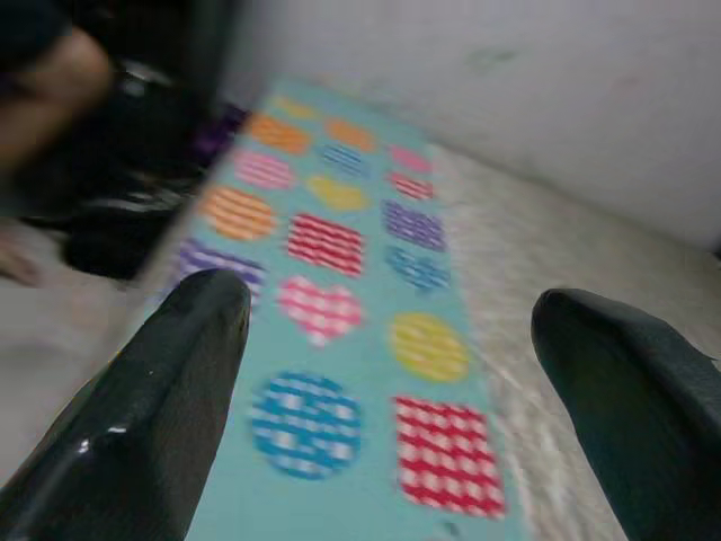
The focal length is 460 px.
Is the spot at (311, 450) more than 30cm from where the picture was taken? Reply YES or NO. YES.
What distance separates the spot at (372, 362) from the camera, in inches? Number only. 23.0
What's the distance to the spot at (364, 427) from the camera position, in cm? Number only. 50.2
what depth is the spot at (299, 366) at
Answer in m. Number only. 0.529
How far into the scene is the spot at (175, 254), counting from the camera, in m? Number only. 0.586
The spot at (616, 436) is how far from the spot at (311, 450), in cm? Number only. 42.1
